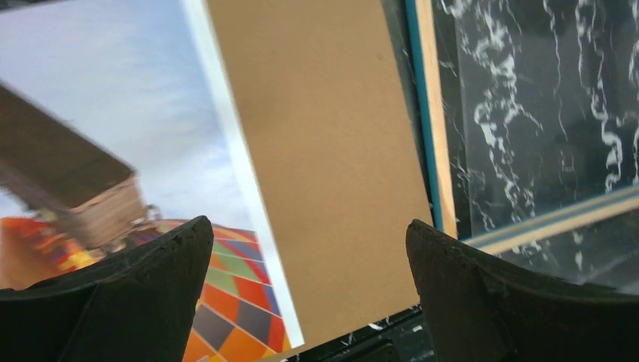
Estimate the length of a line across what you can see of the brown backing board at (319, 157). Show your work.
Actual size: about 16.3 cm
Edges: (257, 174), (410, 133)
Apparent size = sqrt((410 - 257)^2 + (174 - 133)^2) = 158 px
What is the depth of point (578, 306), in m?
0.053
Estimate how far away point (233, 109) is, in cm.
30.0
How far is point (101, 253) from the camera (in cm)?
31.8
